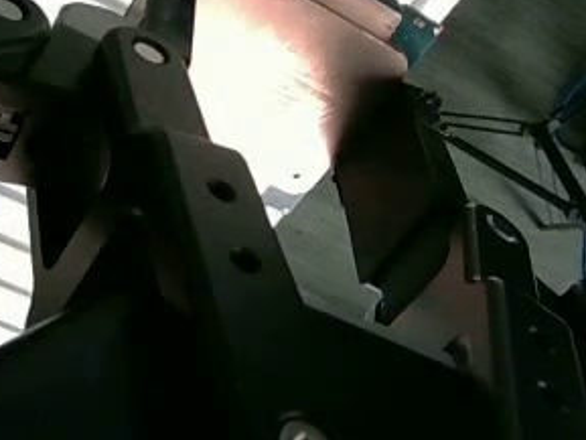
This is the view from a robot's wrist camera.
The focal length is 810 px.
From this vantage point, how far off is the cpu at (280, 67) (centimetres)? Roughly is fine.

15 centimetres

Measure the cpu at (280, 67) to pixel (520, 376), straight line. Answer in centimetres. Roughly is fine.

8 centimetres

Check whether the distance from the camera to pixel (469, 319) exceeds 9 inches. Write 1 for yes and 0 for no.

0

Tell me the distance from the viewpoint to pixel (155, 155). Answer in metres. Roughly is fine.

0.09 metres

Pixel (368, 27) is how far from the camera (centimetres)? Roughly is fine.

14 centimetres

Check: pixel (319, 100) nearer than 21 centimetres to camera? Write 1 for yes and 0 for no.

1

